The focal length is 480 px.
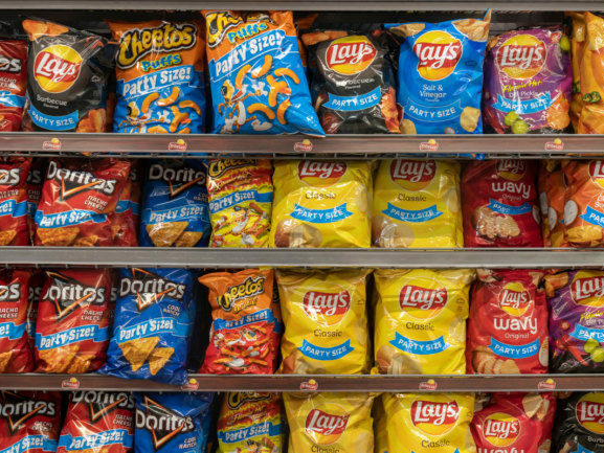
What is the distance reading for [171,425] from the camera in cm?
173

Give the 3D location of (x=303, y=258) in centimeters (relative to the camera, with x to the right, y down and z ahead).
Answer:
(0, 11, 161)

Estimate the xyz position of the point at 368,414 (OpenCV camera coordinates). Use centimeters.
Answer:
(24, 69, 177)

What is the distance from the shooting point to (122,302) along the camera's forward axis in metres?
1.72

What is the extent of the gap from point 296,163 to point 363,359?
2.42 feet

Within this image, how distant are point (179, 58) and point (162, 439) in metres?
1.35

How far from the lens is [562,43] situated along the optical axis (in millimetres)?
1683

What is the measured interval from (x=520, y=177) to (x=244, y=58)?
3.68 feet

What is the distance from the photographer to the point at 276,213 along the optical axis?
1.69 m

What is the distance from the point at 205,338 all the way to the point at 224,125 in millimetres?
920

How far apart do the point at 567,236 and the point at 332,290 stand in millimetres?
838

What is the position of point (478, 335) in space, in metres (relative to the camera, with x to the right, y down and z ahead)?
(0.63, 0.39, 1.75)

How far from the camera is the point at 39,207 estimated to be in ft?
5.42

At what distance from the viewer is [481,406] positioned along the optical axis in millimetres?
1804

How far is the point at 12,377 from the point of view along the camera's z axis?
1.66m

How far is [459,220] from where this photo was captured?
1825 millimetres

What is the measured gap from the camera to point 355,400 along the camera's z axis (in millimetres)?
1739

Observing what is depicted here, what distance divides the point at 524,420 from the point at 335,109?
1.29 meters
